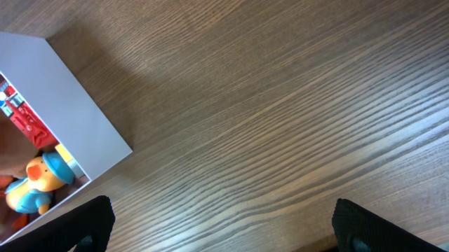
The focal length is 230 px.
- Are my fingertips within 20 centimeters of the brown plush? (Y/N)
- N
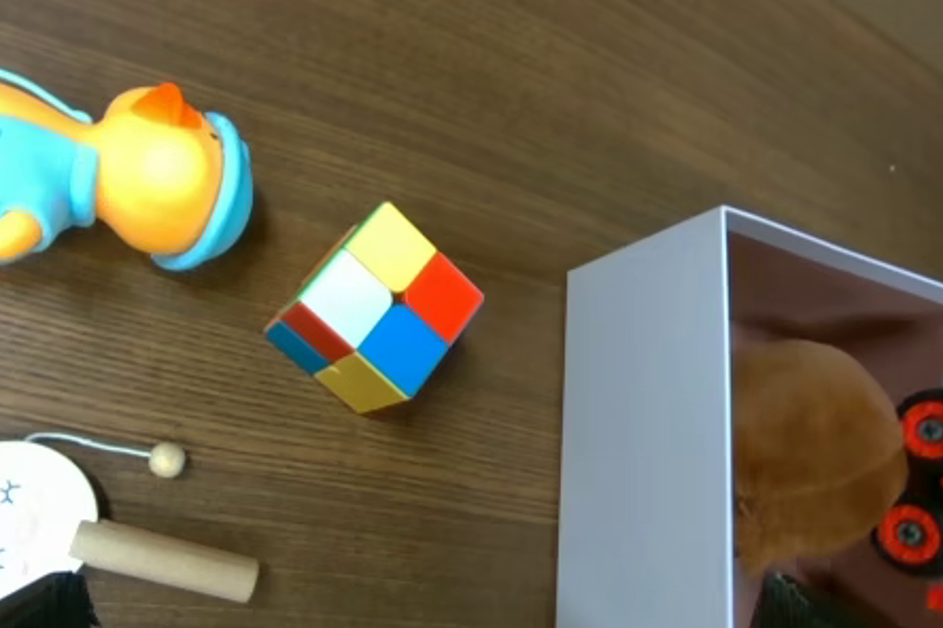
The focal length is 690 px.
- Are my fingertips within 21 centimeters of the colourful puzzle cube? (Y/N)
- Y
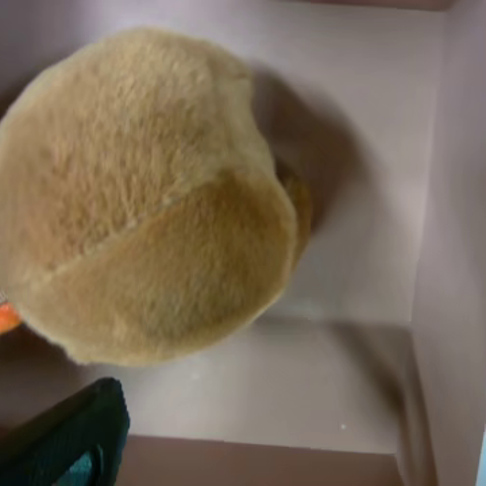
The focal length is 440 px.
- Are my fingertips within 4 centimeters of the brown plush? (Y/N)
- N
